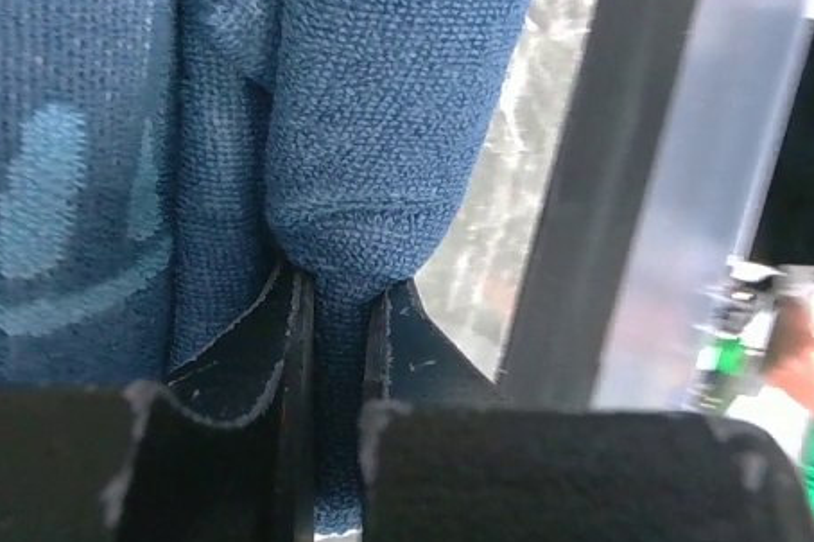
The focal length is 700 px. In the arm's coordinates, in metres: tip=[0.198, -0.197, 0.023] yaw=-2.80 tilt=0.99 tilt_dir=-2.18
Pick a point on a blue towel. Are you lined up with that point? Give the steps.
Blue towel: at (131, 58)
Spot straight below the gripper: (286, 238)
Gap right in the image ≈ -0.044 m
Gap up in the image ≈ 0.051 m
Image right, in the arm's axes = (cos(yaw), sin(yaw)) = (cos(-2.80), sin(-2.80)) = (-0.942, -0.335)
Image up, in the arm's axes = (-sin(yaw), cos(yaw)) = (0.335, -0.942)
Move = gap right · image right + gap up · image up = -0.044 · (-0.942, -0.335) + 0.051 · (0.335, -0.942) = (0.059, -0.033) m
New position = tip + move = (0.198, -0.197) + (0.059, -0.033) = (0.257, -0.230) m
Distance to move = √(0.059² + (-0.033)²) = 0.068 m
Lined up (within 0.02 m)? 0.068 ≥ 0.02, so no
